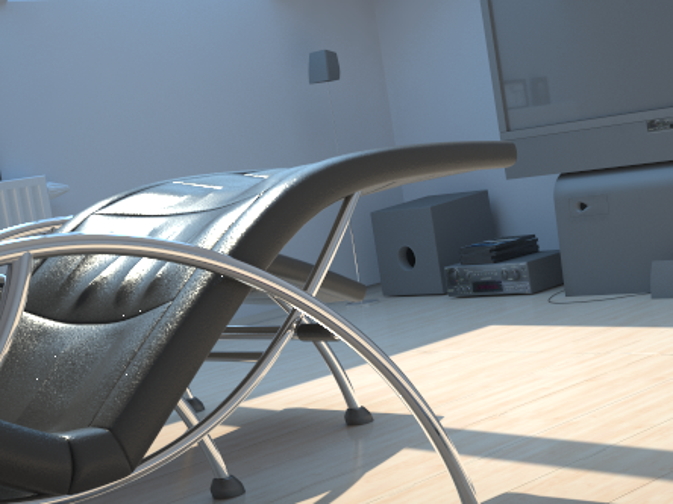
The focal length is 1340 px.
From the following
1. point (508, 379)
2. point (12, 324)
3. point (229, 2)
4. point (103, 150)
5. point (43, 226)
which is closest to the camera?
point (12, 324)

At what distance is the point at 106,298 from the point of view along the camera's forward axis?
2.38 m

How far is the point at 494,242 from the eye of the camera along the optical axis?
228 inches

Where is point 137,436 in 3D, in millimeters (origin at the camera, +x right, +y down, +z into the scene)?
(-296, 275, 2026)

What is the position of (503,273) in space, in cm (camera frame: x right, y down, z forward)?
(71, 9, 566)

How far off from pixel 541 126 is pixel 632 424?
2.51 metres

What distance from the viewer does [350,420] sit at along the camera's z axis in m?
3.55

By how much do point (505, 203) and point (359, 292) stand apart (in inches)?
107

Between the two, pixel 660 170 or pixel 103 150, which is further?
pixel 103 150

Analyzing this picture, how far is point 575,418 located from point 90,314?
1329 mm

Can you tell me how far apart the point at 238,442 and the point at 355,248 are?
306 cm

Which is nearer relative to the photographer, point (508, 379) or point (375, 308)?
point (508, 379)

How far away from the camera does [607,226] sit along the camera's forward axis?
5.20m

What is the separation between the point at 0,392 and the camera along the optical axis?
2.38m

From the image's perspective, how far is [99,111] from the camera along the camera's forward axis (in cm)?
566

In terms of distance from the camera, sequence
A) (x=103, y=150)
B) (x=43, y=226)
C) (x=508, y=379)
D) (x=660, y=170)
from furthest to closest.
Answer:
(x=103, y=150) → (x=660, y=170) → (x=508, y=379) → (x=43, y=226)

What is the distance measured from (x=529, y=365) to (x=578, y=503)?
1494 mm

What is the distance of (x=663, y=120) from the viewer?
500 cm

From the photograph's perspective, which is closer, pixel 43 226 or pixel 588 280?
pixel 43 226

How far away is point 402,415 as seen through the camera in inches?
141

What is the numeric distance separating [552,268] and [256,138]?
150 centimetres

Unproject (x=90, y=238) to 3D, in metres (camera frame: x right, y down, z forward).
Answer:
(-0.35, -0.02, 1.93)

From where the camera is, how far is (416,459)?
10.1 feet
